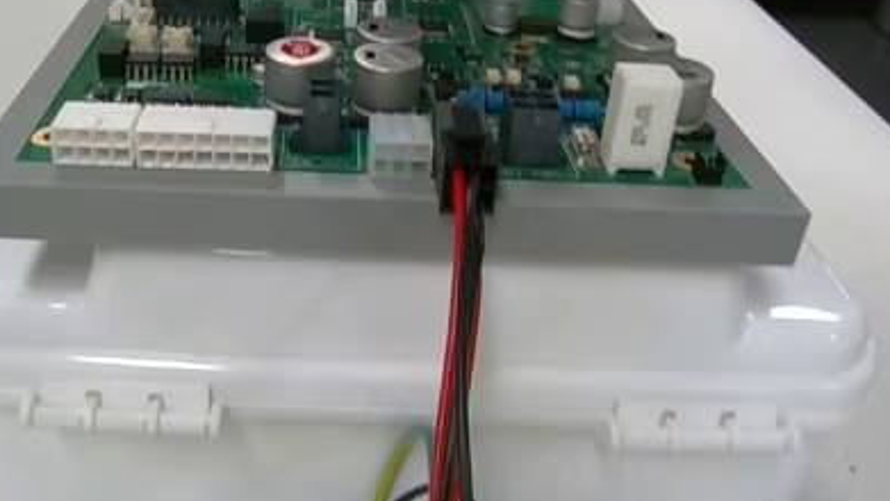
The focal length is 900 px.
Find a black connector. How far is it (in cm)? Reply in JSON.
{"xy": [467, 140], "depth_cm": 20.1}
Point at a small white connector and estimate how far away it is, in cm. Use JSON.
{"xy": [392, 144], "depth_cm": 20.7}
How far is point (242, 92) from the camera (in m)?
0.249
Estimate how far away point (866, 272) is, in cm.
44.8
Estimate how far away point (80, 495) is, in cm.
26.0
